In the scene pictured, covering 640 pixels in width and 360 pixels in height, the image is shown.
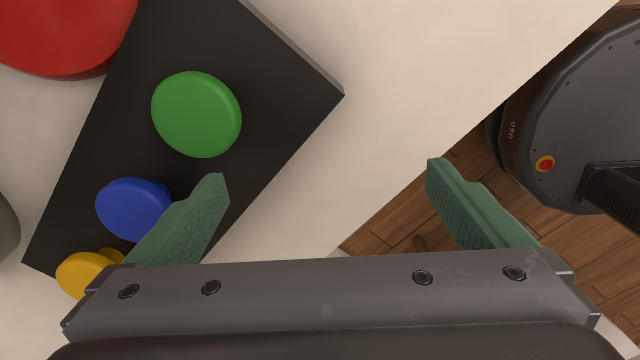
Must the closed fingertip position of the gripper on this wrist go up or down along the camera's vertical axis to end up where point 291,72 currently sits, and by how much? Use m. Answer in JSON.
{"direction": "up", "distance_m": 0.076}

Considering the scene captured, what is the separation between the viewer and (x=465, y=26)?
0.720 ft

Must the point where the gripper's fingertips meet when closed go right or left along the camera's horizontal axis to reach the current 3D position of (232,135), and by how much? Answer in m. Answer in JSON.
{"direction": "left", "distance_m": 0.060}

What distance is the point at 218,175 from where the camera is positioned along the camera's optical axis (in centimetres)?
15.9

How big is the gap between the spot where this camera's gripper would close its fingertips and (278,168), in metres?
0.086

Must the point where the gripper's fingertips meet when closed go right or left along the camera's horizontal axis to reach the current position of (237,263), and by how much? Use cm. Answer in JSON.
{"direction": "left", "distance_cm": 2.4}

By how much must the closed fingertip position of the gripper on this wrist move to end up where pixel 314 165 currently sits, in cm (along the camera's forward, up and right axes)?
(11.3, 1.4, -0.8)

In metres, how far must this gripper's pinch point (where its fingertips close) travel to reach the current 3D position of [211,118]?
0.085

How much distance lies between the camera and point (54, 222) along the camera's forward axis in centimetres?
27.5

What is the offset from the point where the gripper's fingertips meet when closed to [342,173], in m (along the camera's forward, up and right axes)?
(0.117, 0.007, 0.019)

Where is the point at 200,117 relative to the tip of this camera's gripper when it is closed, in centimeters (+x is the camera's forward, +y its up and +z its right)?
(2.3, 4.1, -7.9)

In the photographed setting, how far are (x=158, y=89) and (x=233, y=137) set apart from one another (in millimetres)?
52

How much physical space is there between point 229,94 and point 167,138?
0.170 feet

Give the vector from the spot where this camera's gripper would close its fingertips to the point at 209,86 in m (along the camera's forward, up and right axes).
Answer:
(0.014, 0.057, -0.069)

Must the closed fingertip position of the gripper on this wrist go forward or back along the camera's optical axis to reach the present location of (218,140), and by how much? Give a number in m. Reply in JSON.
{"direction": "forward", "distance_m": 0.030}

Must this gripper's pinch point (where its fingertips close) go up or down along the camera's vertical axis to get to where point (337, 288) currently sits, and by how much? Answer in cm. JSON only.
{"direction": "down", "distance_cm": 2.4}

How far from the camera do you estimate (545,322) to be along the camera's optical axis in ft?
0.186

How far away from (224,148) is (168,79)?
0.171 ft

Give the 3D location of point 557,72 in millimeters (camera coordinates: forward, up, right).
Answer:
(692, 254, 561)

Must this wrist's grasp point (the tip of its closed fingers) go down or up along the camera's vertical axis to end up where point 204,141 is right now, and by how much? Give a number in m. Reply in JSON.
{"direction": "up", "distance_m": 0.026}
